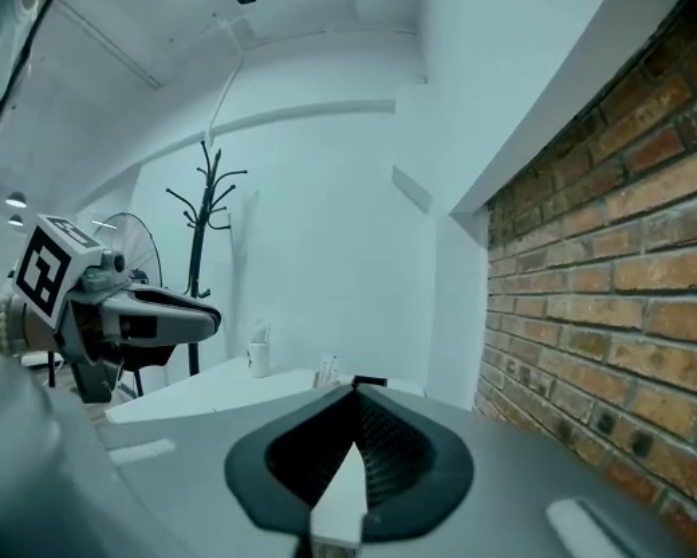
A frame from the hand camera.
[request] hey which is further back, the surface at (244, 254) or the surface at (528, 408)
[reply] The surface at (244, 254)
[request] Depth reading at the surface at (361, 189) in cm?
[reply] 89.2 centimetres
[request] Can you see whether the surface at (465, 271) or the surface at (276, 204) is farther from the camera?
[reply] The surface at (276, 204)
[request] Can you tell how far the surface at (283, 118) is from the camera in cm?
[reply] 101.6 centimetres
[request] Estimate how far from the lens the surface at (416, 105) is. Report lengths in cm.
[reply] 73.1 centimetres
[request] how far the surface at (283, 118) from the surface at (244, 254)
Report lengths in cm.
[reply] 84.0 centimetres
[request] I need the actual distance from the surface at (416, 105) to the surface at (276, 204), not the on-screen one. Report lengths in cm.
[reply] 80.7 centimetres
